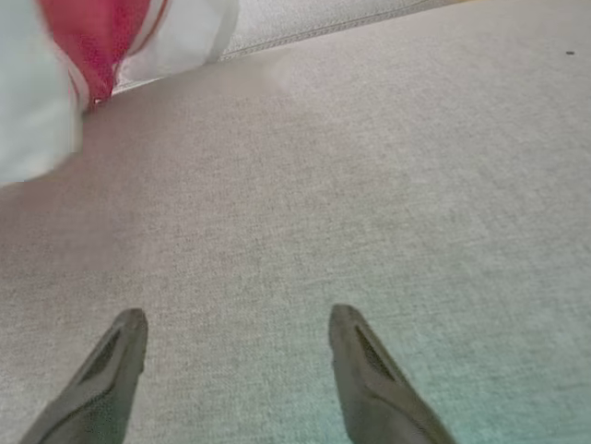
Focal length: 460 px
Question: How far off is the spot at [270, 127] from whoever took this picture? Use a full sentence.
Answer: In this image, the depth of the spot at [270, 127] is roughly 25.5 centimetres.

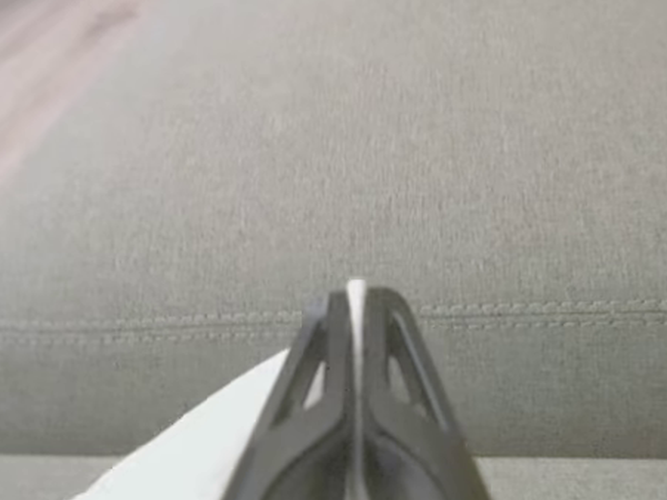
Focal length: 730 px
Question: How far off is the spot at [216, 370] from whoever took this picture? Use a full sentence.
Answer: In this image, the depth of the spot at [216, 370] is roughly 35.5 centimetres.

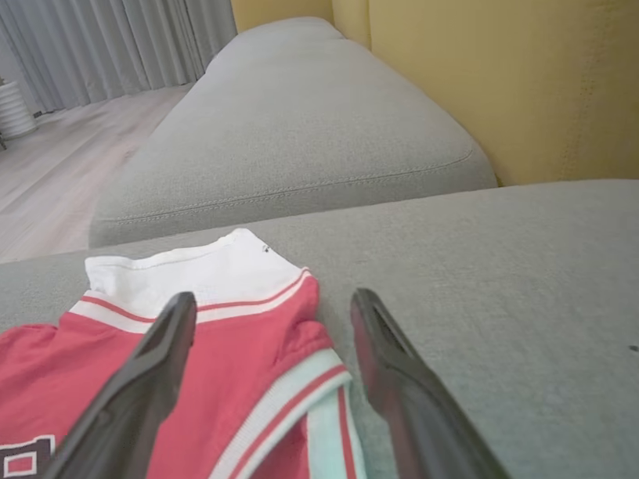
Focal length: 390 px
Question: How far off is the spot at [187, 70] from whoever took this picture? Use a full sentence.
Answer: In this image, the depth of the spot at [187, 70] is roughly 331.0 centimetres.

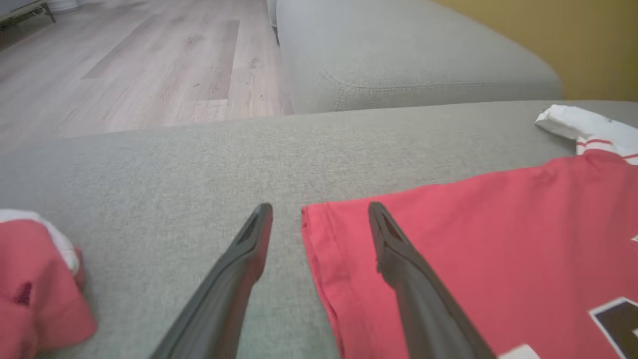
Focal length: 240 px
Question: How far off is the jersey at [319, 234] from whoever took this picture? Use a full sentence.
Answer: In this image, the depth of the jersey at [319, 234] is roughly 16.0 centimetres.

